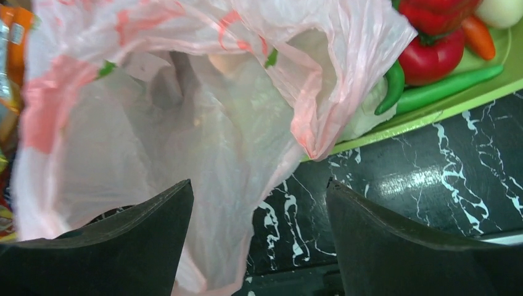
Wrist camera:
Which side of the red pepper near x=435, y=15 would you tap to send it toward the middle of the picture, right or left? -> right
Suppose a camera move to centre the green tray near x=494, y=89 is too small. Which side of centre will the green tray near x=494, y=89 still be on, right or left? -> right
